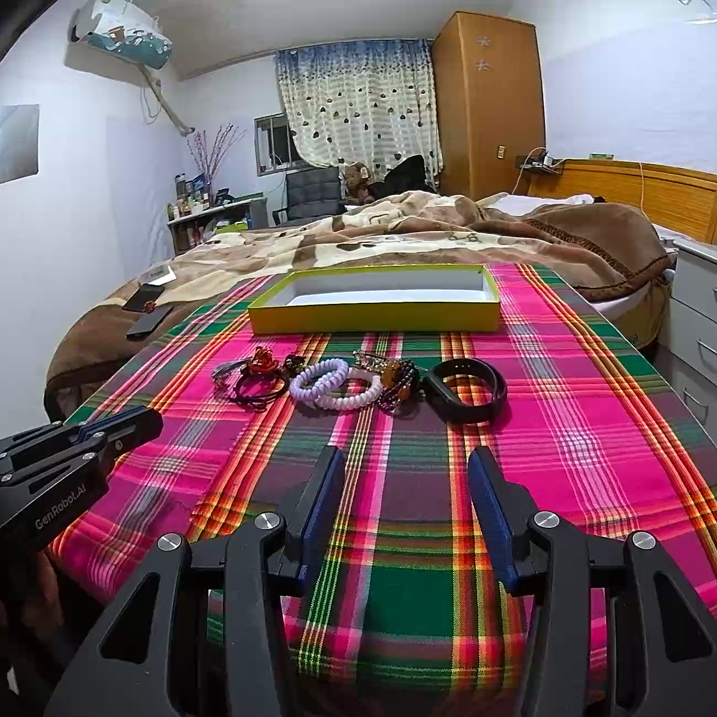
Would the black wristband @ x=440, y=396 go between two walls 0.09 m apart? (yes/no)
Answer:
Yes
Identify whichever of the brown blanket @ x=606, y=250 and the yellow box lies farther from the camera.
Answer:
brown blanket
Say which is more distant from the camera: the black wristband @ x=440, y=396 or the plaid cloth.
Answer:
black wristband
